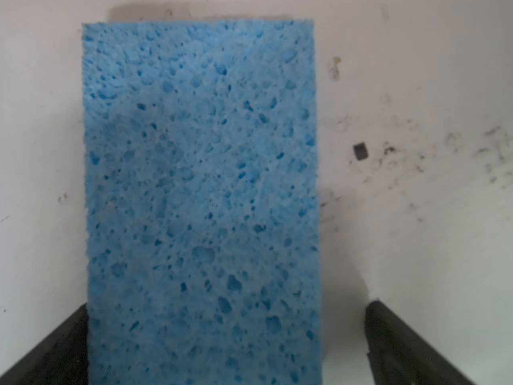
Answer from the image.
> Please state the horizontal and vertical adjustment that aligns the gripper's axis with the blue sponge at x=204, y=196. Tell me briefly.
Move 0.3 in left and 1.6 in up.
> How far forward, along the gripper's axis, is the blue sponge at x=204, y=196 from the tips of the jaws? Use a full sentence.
To be level with the blue sponge at x=204, y=196, the gripper must still advance 0.3 in.
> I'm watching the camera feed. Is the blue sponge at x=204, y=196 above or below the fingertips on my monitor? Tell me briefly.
The blue sponge at x=204, y=196 appears above the fingertips in the picture.
